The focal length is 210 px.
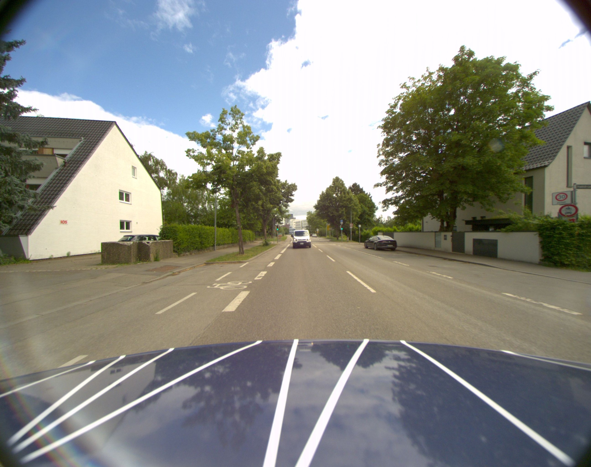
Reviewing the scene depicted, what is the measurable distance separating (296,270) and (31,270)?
12061 mm

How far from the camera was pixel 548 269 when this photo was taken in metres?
9.64

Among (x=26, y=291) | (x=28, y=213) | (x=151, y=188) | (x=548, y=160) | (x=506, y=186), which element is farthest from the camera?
(x=151, y=188)

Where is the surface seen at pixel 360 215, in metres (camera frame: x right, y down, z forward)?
(15.50, -4.91, 50.34)

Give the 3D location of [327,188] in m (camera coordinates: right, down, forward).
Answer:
(6.42, -9.89, 43.13)

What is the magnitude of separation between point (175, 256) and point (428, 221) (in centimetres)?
2689

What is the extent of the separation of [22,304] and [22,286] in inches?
89.6

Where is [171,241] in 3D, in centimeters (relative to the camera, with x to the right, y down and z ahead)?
(-772, 34, 1278)

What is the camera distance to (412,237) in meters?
21.3

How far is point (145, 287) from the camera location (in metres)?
7.30

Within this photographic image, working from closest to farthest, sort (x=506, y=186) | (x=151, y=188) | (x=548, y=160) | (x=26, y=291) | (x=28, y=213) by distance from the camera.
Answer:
(x=26, y=291) < (x=28, y=213) < (x=506, y=186) < (x=548, y=160) < (x=151, y=188)

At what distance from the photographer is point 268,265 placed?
1110 centimetres

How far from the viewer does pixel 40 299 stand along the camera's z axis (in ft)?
18.3

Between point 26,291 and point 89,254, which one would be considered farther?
point 89,254

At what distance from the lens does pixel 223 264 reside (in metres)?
11.8

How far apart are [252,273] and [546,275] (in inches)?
481

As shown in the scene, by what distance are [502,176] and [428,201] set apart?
4257 millimetres

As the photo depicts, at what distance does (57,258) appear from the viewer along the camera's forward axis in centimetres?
1325

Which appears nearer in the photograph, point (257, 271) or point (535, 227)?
point (257, 271)

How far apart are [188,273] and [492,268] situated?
570 inches

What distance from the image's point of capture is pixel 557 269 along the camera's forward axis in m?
9.52

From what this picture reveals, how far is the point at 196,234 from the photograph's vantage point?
15.7 metres
